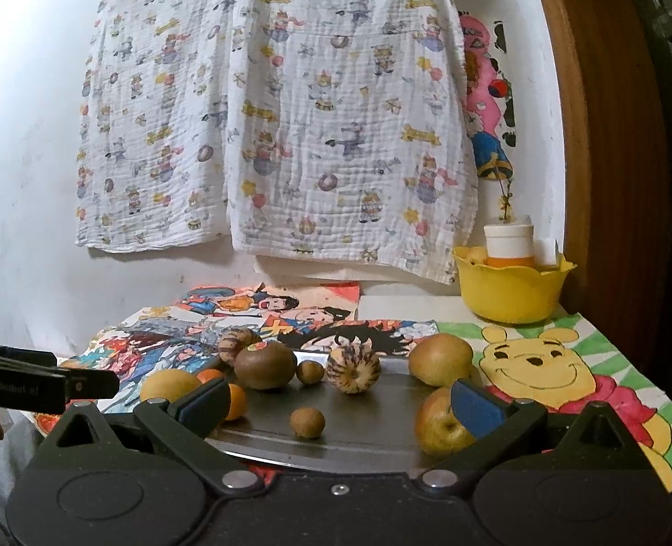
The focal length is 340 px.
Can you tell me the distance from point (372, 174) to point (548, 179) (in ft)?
1.168

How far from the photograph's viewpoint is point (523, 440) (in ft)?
0.214

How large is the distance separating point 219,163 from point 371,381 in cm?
54.0

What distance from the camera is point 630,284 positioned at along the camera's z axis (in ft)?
1.456

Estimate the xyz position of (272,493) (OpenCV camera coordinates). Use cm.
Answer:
(-1.1, 3.8, 4.9)

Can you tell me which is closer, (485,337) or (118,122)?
(485,337)

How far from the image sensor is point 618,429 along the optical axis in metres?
0.058

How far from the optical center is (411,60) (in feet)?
1.775

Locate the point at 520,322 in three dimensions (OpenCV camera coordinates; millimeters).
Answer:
(279, 71, 460)

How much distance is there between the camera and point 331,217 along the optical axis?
632 mm

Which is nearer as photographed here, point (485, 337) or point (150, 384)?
point (150, 384)

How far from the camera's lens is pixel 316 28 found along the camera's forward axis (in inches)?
21.96

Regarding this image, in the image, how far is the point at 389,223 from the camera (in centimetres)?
61.5

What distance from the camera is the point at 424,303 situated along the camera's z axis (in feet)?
2.005

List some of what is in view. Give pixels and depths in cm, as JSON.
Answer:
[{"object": "large yellow fruit", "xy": [169, 385], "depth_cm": 25.1}, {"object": "grey metal tray", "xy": [373, 426], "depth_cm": 26.8}, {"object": "small brown fruit", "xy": [307, 423], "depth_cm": 24.7}, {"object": "sticker", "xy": [256, 347], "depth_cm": 33.2}, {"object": "patterned cloth", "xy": [273, 121], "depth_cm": 60.3}, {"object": "yellow bowl", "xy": [510, 288], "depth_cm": 44.0}]

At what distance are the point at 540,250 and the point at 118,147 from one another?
93.6cm

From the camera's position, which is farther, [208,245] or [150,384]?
[208,245]

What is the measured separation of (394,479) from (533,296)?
46.8 cm
